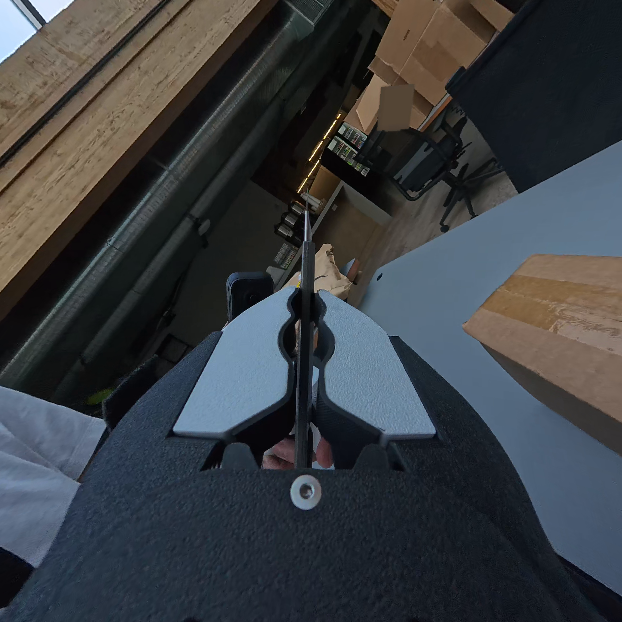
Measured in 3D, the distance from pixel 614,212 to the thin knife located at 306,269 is 49.4 centimeters.
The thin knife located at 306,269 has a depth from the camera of 12.3 centimeters.
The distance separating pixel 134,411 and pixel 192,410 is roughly 1.4 centimeters.
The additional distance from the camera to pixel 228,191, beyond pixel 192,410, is 427.2 centimeters.
